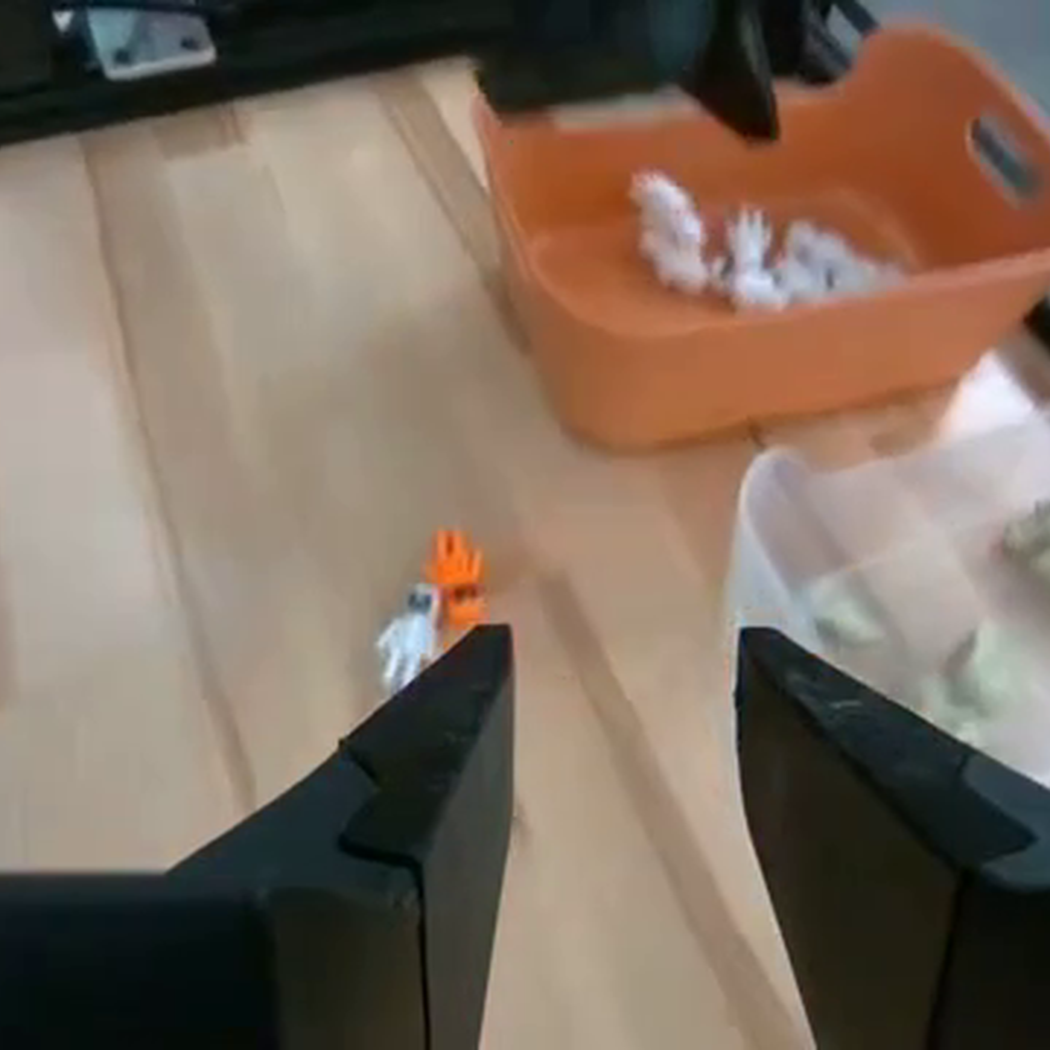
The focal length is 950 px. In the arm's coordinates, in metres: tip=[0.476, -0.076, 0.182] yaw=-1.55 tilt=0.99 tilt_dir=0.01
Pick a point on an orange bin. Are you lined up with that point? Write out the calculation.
Orange bin: pixel (794, 252)
Spot straight below the gripper: (579, 985)
Error right in the image ≈ 0.097 m
Error up in the image ≈ 0.282 m
Image right, in the arm's axes = (cos(yaw), sin(yaw)) = (cos(-1.55), sin(-1.55)) = (0.021, -1.000)
Image up, in the arm's axes = (-sin(yaw), cos(yaw)) = (1.000, 0.021)
Move = error right · image right + error up · image up = 0.097 · (0.021, -1.000) + 0.282 · (1.000, 0.021) = (0.284, -0.091) m
Target = tip + move = (0.476, -0.076) + (0.284, -0.091) = (0.760, -0.167) m
Distance to move = √(0.284² + (-0.091)²) = 0.298 m
Lined up (within 0.02 m)? 0.298 ≥ 0.02, so no
